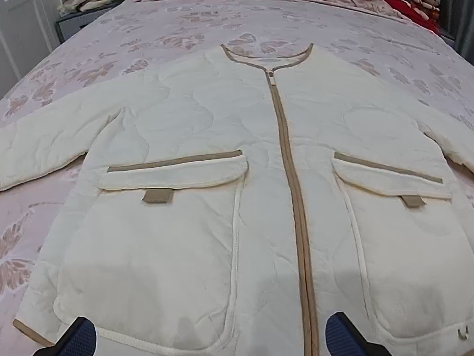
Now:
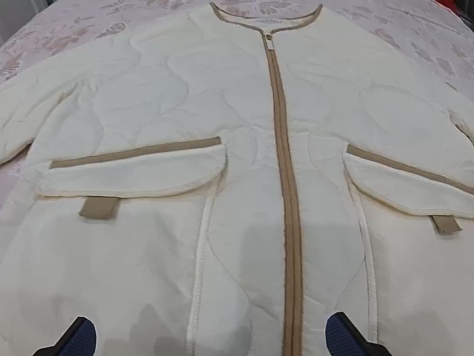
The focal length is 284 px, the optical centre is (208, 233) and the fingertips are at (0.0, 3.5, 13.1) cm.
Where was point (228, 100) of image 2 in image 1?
[244, 123]
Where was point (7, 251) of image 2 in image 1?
[77, 229]
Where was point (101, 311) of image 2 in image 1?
[164, 265]
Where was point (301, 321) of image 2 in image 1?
[310, 266]
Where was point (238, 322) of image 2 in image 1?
[266, 266]
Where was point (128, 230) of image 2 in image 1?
[182, 209]
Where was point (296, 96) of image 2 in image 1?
[294, 119]
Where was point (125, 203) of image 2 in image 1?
[177, 192]
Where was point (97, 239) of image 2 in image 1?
[159, 216]
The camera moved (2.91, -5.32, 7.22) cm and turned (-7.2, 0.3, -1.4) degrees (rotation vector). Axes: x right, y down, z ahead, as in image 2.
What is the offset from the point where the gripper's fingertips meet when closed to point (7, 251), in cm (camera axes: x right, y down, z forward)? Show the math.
Match in image 1: (77, 229)
Lens distortion: too large to triangulate
Estimated depth ~ 18.4 cm
Right of the camera ~ -16.0 cm
Down from the camera ~ 1.4 cm
From the fingertips = (right, down, depth) - fingertips = (-16.0, 1.4, 18.4) - (0.0, 3.5, 13.1) = (-16.0, -2.1, 5.3) cm
Between the fingers? no
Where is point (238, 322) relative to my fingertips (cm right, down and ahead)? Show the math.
Match in image 1: (266, 266)
Lens distortion: small
With the camera's turn undone = (266, 266) rotated by (7.2, -0.3, 1.4) degrees = (264, 232)
Parallax in y = 232 - 322 = -90 px
Pixels from centre = 232 - 233 = -1 px
Depth = (focal length * move down - pixels from centre * move ahead) / parallax = (284 * (-5.32) - (-1) * 7.22) / (-90) = (-1510.88 - (-7.22)) / (-90) = -1503.66 / (-90) = 16.7 cm
Right of the camera ~ 1.8 cm
Down from the camera ~ 5.5 cm
From the fingertips = (right, down, depth) - fingertips = (1.8, 5.5, 16.7) - (0.0, 3.5, 13.1) = (1.8, 2.0, 3.6) cm
Between the fingers? no
